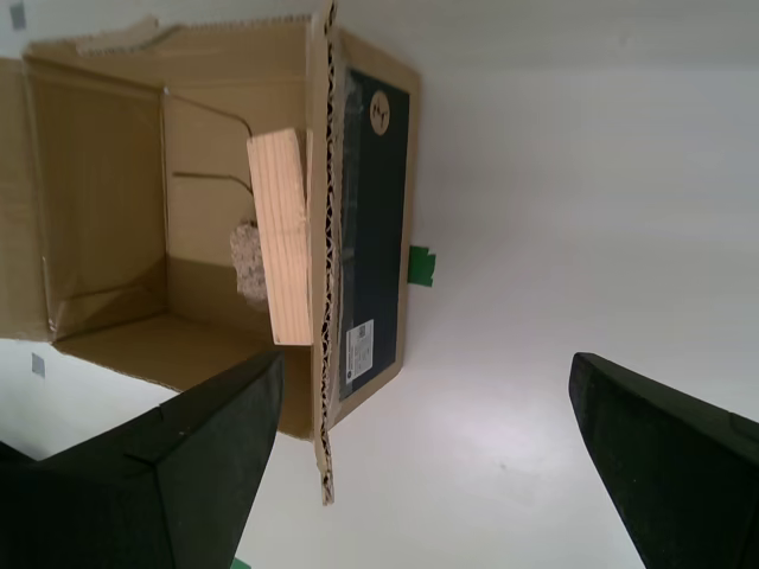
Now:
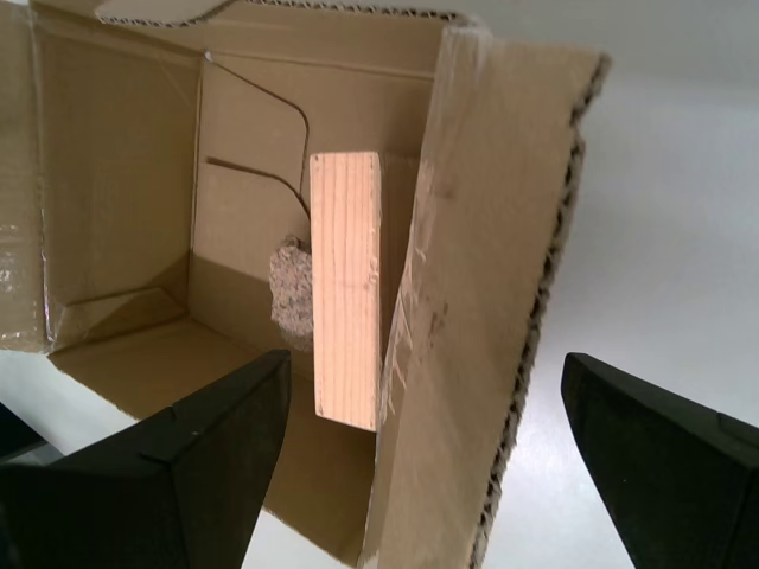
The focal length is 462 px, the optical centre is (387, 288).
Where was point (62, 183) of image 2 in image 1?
[55, 196]
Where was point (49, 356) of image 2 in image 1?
[52, 343]
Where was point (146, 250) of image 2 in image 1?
[128, 253]
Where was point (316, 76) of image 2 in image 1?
[251, 93]
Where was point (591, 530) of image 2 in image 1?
[511, 416]
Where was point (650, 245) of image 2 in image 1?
[508, 175]
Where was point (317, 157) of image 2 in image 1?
[251, 141]
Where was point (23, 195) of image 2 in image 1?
[24, 206]
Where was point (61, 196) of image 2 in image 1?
[54, 207]
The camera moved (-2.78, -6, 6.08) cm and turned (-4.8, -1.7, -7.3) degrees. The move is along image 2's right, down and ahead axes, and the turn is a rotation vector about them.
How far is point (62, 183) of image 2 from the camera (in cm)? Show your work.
In image 1: (55, 196)
Lens distortion: small
With the camera's turn undone = (55, 196) rotated by (4.8, 1.7, 7.3) degrees = (84, 116)
Disparity in y = 116 - 183 = -67 px
Pixels from centre = 116 - 288 = -172 px
Depth = (focal length × move down - pixels from centre × move ahead) / disparity = (462 × (-6) - (-172) × 6.08) / (-67) = (-2772 - (-1045.76)) / (-67) = -1726.24 / (-67) = 25.8 cm
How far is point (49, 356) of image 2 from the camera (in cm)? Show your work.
In image 1: (52, 343)
Lens distortion: small
With the camera's turn undone = (52, 343) rotated by (4.8, 1.7, 7.3) degrees = (72, 262)
Disparity in y = 262 - 356 = -94 px
Pixels from centre = 262 - 288 = -26 px
Depth = (focal length × move down - pixels from centre × move ahead) / disparity = (462 × (-6) - (-26) × 6.08) / (-94) = (-2772 - (-158.08)) / (-94) = -2613.92 / (-94) = 27.8 cm
